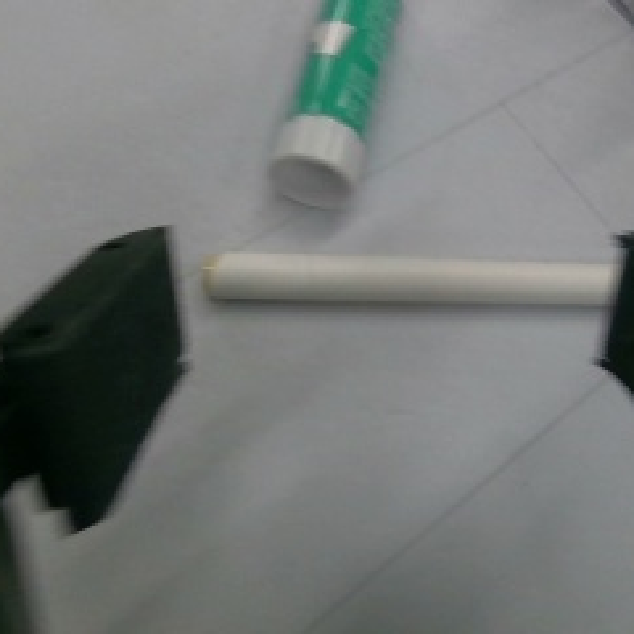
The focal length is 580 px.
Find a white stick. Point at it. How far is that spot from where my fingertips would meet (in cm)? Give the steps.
Where the fingertips would meet: at (382, 292), depth ≈ 10.8 cm
White stick: at (246, 276), depth ≈ 15.4 cm
Forward = object depth − fingertip depth = 15.4 − 10.8 = 4.6 cm
Right of the fingertips ≈ -3.4 cm
Down from the fingertips ≈ -0.6 cm
Straight-line distance = √(forward² + right² + down²) = √(4.6² + (-3.4)² + (-0.6)²) = 5.8 cm
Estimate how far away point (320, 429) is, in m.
0.152
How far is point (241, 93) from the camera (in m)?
0.182
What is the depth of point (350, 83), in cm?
16.2
